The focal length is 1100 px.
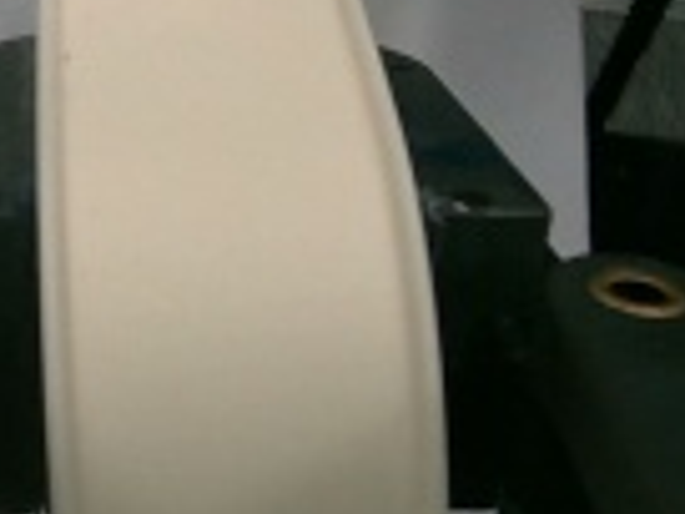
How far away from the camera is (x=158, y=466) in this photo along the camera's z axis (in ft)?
0.226

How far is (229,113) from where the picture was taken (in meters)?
0.079

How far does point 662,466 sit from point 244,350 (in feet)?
0.082

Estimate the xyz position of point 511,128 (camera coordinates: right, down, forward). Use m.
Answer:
(0.037, -0.030, 0.261)

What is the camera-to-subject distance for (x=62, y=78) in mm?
79

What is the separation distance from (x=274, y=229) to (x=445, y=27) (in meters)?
0.214

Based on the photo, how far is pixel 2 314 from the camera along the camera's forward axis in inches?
3.11

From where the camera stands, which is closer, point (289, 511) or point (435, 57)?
point (289, 511)

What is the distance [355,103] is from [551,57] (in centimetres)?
20.4

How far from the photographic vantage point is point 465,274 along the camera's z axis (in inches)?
3.42

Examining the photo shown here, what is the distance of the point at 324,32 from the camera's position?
86 mm

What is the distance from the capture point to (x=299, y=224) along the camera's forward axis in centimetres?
7.5

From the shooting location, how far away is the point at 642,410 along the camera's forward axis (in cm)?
7.2

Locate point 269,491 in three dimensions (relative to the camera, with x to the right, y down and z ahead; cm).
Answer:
(-0.5, 1.5, 7.1)

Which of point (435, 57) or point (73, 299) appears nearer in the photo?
point (73, 299)

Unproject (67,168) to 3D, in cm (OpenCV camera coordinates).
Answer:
(-1.9, -0.6, 7.4)

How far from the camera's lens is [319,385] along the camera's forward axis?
0.236 feet

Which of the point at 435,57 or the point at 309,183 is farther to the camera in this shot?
the point at 435,57
